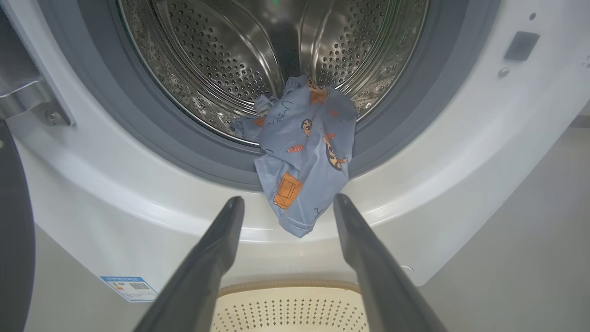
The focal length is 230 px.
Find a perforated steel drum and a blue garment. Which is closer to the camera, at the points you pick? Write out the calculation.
Perforated steel drum: pixel (224, 49), depth ≈ 49.4 cm
Blue garment: pixel (304, 133), depth ≈ 25.3 cm
Comparison: 25.3 < 49.4
Closer: blue garment
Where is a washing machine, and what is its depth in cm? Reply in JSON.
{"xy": [459, 72], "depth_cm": 18.9}
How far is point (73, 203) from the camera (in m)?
0.246
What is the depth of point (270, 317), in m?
0.408
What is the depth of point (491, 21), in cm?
16.5
